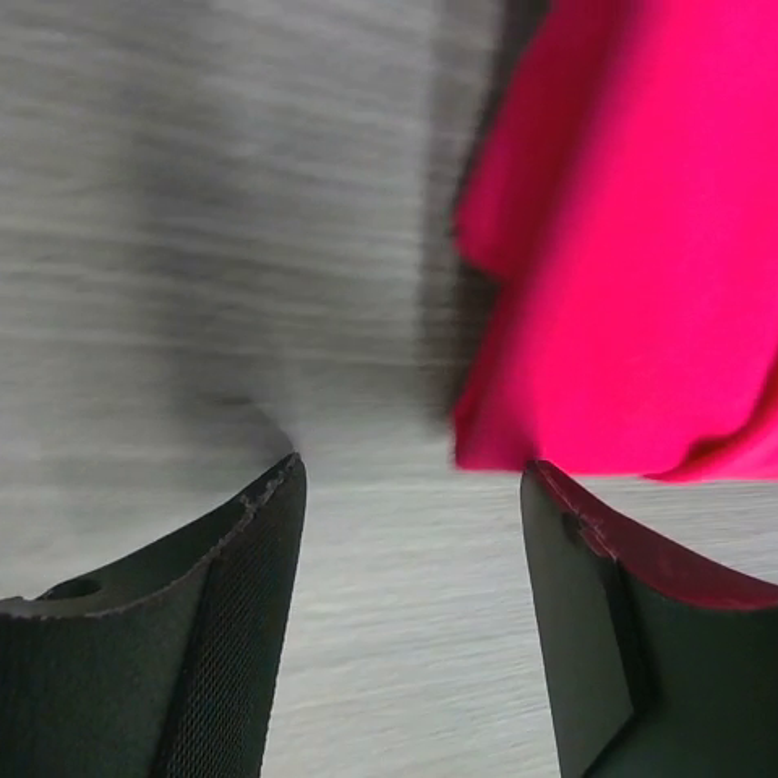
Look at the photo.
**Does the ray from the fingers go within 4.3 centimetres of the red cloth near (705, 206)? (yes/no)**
no

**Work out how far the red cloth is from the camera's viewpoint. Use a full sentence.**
Seen from the camera, the red cloth lies at a depth of 12.9 centimetres.

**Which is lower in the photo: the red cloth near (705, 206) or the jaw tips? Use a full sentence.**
The jaw tips are lower in the photo.

